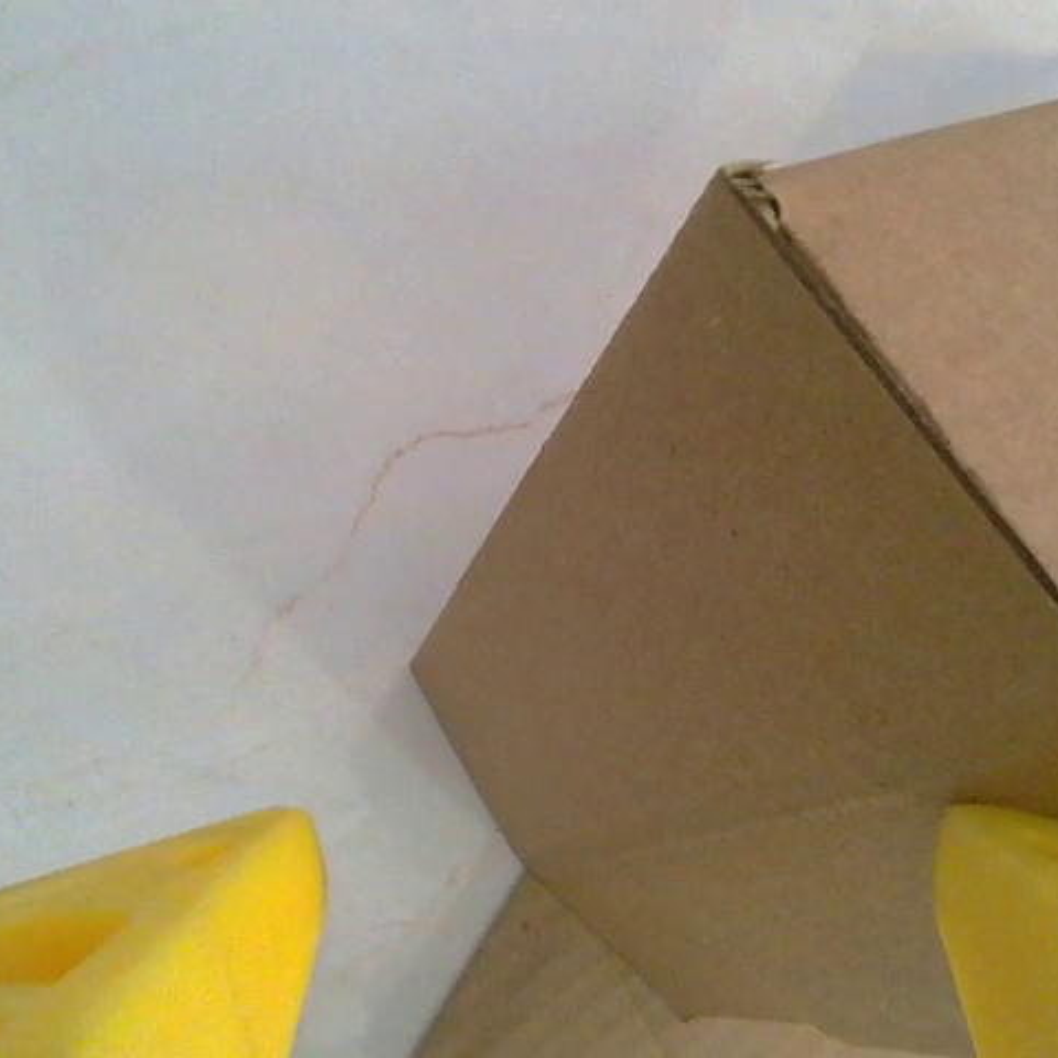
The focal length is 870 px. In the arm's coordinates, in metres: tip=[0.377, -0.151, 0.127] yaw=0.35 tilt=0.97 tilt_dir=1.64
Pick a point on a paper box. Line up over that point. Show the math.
Paper box: pixel (792, 596)
Spot straight below the gripper: (438, 909)
Offset right in the picture ≈ 0.012 m
Offset up in the picture ≈ 0.025 m
Picture right, in the arm's axes = (cos(yaw), sin(yaw)) = (cos(0.35), sin(0.35)) = (0.939, 0.343)
Picture up, in the arm's axes = (-sin(yaw), cos(yaw)) = (-0.343, 0.939)
Move = offset right * picture right + offset up * picture up = 0.012 * (0.939, 0.343) + 0.025 * (-0.343, 0.939) = (0.003, 0.028) m
New position = tip + move = (0.377, -0.151) + (0.003, 0.028) = (0.380, -0.123) m
Distance to move = sqrt(0.003^2 + 0.028^2) = 0.028 m
Already lined up (within 0.02 m)? 0.028 >= 0.02, so no
